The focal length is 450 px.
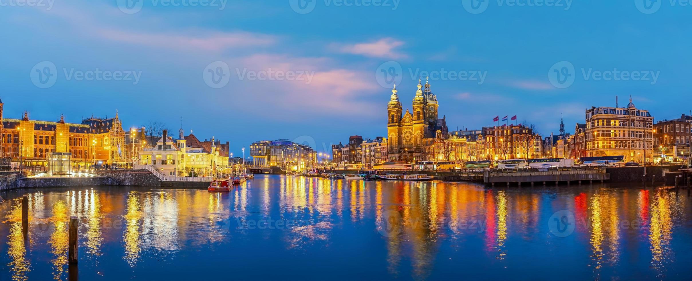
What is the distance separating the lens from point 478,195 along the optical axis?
197 feet

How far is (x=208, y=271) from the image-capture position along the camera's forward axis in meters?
22.0

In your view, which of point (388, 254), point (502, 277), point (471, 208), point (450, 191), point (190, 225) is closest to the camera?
point (502, 277)

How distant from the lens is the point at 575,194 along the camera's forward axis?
59.3 meters

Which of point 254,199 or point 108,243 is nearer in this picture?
point 108,243

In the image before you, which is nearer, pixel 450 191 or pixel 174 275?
pixel 174 275

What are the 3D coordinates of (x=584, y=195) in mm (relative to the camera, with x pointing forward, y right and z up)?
(58469, 30876, -7061)

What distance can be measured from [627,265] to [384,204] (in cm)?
2923

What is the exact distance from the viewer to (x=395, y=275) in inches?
828

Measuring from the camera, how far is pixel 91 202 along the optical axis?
161 ft

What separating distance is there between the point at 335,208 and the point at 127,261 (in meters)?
25.3

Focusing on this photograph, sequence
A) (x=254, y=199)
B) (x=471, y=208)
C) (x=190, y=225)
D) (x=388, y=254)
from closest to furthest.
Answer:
1. (x=388, y=254)
2. (x=190, y=225)
3. (x=471, y=208)
4. (x=254, y=199)

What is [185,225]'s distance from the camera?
3397cm

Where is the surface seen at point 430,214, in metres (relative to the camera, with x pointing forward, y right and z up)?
(40.44, 7.56, -6.60)

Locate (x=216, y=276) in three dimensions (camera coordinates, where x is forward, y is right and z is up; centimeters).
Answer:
(2123, -611, -639)

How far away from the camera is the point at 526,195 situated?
59.9 meters

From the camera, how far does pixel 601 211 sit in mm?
40938

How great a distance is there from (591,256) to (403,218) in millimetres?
15860

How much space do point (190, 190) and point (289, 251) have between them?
46572mm

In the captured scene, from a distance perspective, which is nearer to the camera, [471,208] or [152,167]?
[471,208]

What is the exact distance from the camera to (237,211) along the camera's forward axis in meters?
43.3

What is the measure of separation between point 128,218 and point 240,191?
3431 centimetres

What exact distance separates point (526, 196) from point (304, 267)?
42692mm
